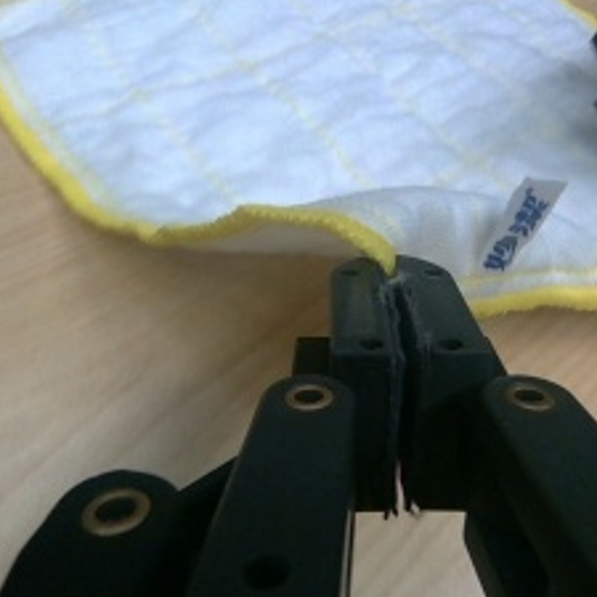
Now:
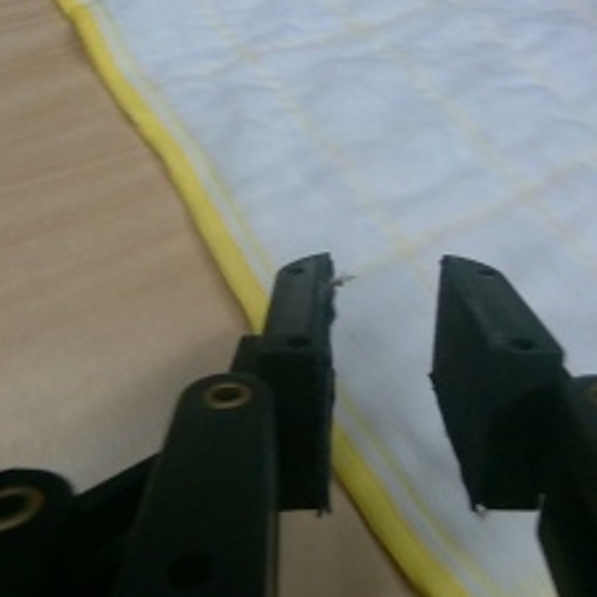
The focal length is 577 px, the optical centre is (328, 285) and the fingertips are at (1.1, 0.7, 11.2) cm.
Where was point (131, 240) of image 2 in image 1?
[30, 273]
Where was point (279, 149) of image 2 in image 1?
[169, 183]
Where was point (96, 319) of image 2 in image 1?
out of view
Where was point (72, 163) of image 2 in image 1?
out of view
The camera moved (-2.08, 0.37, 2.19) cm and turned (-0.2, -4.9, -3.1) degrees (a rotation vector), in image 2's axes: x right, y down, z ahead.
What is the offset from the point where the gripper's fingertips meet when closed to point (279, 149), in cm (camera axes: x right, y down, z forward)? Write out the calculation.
Same point in image 1: (169, 183)
Lens distortion: small
With the camera's turn undone = (169, 183) rotated by (0.2, 4.9, 3.1) degrees = (227, 176)
Disparity in x = 227 - 279 = -52 px
Pixels from centre = 227 - 328 = -101 px
Depth = (focal length * move right - pixels from centre * move ahead) / disparity = (577 * (-2.08) - (-101) * 2.19) / (-52) = (-1200.16 - (-221.19)) / (-52) = -978.97 / (-52) = 18.8 cm
Right of the camera = (x - centre x) * depth / focal length = (279 - 328) * 18.8 / 577 = -1.6 cm
Down from the camera = (y - centre y) * depth / focal length = (149 - 285) * 18.8 / 577 = -4.4 cm
From the fingertips = (right, down, depth) - fingertips = (-1.6, -4.4, 18.8) - (1.1, 0.7, 11.2) = (-2.7, -5.1, 7.6) cm
Between the fingers? no
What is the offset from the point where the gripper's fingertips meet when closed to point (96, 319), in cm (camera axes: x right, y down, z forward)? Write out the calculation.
Same point in image 1: out of view, so can't triangulate
Depth ~ 14.4 cm
Right of the camera = (x - centre x) * depth / focal length = (96 - 328) * 14.4 / 577 = -5.8 cm
Down from the camera = (y - centre y) * depth / focal length = (319 - 285) * 14.4 / 577 = 0.8 cm
From the fingertips = (right, down, depth) - fingertips = (-5.8, 0.8, 14.4) - (1.1, 0.7, 11.2) = (-6.9, 0.1, 3.2) cm
Between the fingers? no
